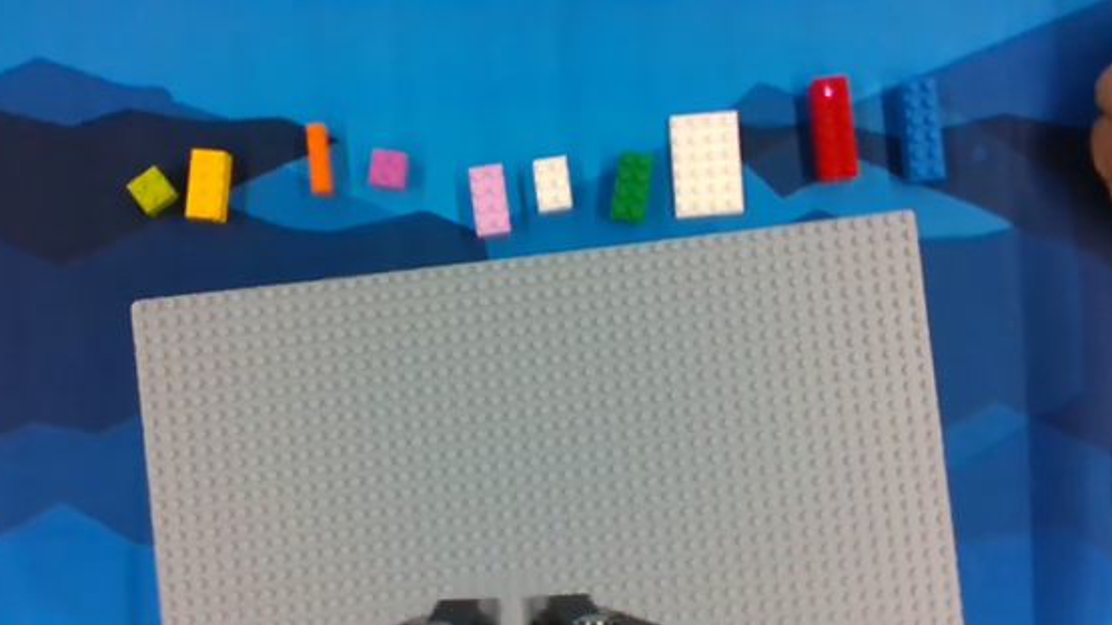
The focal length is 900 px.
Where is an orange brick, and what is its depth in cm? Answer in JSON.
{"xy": [319, 137], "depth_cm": 36.9}
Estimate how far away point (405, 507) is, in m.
0.370
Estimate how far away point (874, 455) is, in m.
0.360
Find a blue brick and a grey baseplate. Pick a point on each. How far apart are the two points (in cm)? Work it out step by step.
Blue brick: pixel (920, 97), depth ≈ 36.2 cm
Grey baseplate: pixel (622, 423), depth ≈ 36.4 cm
Difference in the image plane ≈ 17.6 cm
Depth difference = 36.4 − 36.2 = 0.2 cm
Straight-line distance = √(difference in the image plane² + depth difference²) = √(17.6² + 0.2²) = 17.6 cm
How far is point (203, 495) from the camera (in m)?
0.375
